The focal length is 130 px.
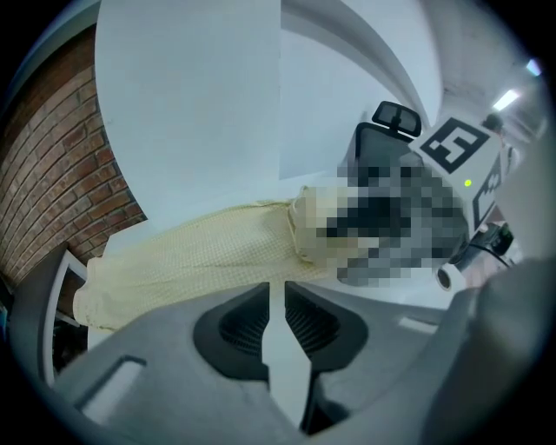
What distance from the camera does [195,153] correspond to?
0.267 m

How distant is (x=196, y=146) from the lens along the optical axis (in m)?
0.259

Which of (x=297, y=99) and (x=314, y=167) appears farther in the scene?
(x=314, y=167)

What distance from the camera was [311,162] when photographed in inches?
27.71

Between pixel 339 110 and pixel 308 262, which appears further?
pixel 339 110

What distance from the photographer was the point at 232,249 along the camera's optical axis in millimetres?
231

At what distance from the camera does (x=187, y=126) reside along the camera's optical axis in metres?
0.220

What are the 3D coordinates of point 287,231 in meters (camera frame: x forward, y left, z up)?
(0.263, -0.022, -0.025)

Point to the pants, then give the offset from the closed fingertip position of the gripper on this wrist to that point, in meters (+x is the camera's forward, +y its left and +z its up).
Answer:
[201, 253], offset (0.112, 0.150, -0.011)

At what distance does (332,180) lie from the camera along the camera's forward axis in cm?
45.2

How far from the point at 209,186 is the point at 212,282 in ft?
0.862

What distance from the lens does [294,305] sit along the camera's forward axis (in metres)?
0.086

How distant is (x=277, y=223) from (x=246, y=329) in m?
0.220

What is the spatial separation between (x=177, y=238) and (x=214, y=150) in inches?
8.94

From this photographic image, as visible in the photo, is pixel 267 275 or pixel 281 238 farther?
pixel 281 238

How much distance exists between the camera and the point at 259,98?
25.1 cm

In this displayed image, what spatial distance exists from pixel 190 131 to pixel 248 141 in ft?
0.481

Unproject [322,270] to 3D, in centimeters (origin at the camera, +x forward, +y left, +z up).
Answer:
(18.7, -7.1, -8.0)
